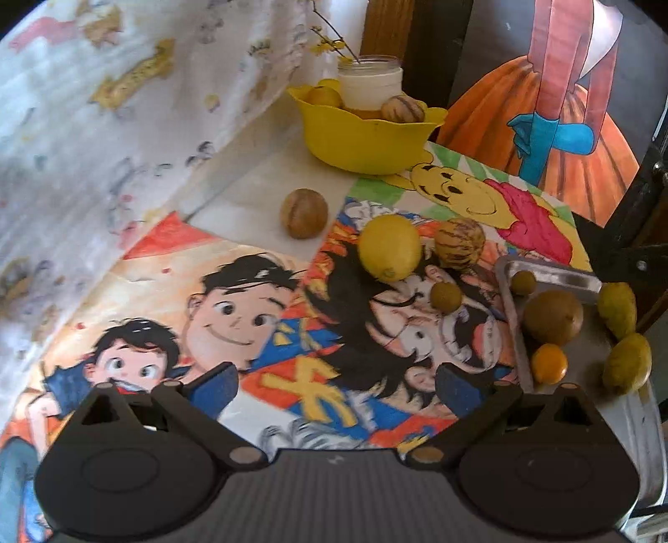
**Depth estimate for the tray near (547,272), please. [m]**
about 0.298 m

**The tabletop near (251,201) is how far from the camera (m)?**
about 0.330 m

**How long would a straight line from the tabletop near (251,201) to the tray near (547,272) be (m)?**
about 0.351 m

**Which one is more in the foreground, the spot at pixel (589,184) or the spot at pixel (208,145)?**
the spot at pixel (208,145)

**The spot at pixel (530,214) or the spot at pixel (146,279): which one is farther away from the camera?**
the spot at pixel (530,214)

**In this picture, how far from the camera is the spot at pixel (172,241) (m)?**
about 0.268 m

